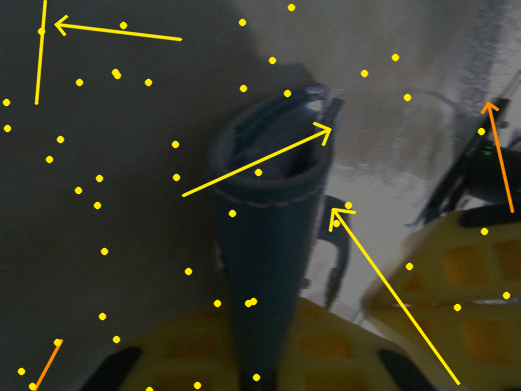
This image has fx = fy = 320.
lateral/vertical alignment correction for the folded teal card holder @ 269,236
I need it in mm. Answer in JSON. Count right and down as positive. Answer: {"right_mm": 1, "down_mm": -46}
